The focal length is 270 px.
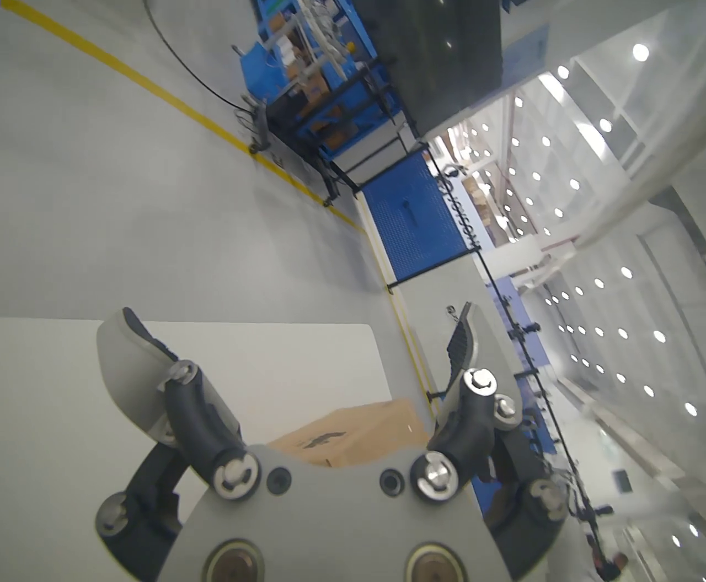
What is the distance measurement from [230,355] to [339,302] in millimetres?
1739

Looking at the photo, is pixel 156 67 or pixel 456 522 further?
pixel 156 67

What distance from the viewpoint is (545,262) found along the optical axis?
490.7cm

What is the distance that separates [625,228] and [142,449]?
19.509 ft

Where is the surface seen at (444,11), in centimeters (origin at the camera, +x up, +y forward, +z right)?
(176.6, 149.9, 66.8)

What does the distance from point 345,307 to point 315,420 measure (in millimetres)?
1702

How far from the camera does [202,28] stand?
2020mm

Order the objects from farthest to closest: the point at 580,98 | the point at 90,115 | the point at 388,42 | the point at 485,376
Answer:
the point at 580,98, the point at 388,42, the point at 90,115, the point at 485,376

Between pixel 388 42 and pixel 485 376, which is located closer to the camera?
pixel 485 376

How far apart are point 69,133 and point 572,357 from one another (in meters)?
7.535

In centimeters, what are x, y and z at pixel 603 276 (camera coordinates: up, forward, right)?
(35.1, 449.3, 481.7)

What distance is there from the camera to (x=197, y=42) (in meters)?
1.870

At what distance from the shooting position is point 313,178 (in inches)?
107.61

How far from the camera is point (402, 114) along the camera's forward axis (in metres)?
2.458

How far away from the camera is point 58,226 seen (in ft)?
2.451

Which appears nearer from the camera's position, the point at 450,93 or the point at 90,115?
the point at 90,115

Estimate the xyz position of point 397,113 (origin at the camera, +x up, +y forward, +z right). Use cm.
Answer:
(171.2, 242.5, 57.0)

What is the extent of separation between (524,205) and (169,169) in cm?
599.1

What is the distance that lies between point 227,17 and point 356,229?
262.5cm

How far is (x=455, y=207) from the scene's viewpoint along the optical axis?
3.016m

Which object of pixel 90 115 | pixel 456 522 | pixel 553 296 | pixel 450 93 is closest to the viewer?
pixel 456 522

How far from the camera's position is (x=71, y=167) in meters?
0.833

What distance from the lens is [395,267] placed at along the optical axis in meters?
3.368
